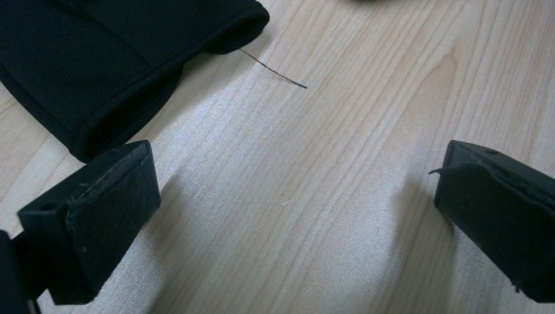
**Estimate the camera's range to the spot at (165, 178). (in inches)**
3.9 inches

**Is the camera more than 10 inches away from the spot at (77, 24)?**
No

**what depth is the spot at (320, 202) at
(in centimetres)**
9.6 centimetres

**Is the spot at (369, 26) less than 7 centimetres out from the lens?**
No

